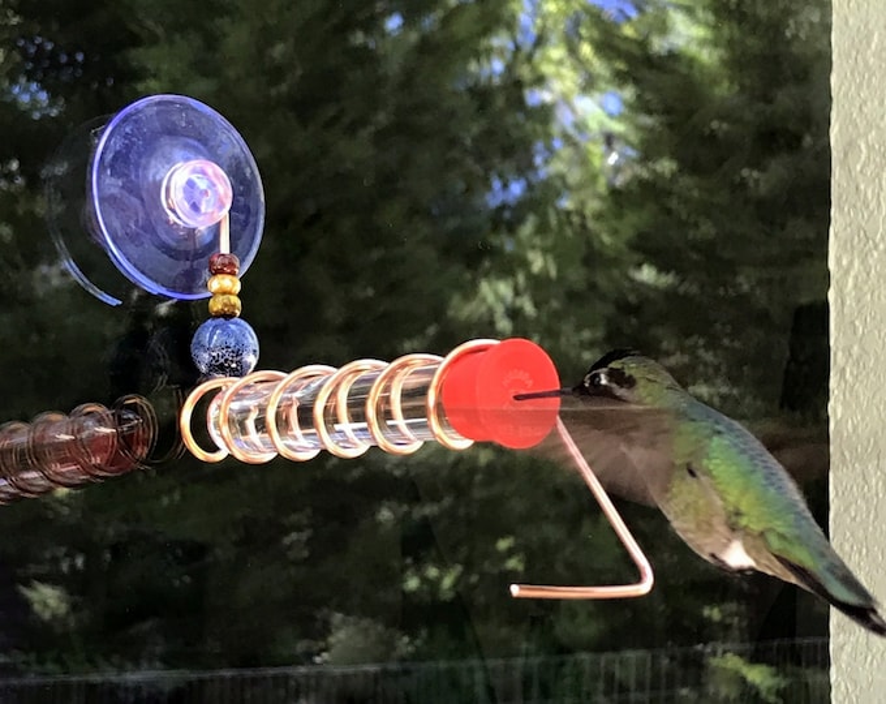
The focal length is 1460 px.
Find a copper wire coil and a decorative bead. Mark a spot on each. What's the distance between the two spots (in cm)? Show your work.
Copper wire coil: at (322, 411), depth ≈ 32.0 cm
Decorative bead: at (224, 347), depth ≈ 35.9 cm
Gap across the image ≈ 3.1 cm
Depth gap = 35.9 - 32.0 = 3.9 cm
Distance = √(gap across the image² + depth gap²) = √(3.1² + 3.9²) = 5.0 cm
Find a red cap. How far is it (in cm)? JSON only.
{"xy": [495, 394], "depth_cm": 28.3}
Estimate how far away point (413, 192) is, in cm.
47.2
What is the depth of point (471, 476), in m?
0.465
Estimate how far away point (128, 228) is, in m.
0.364
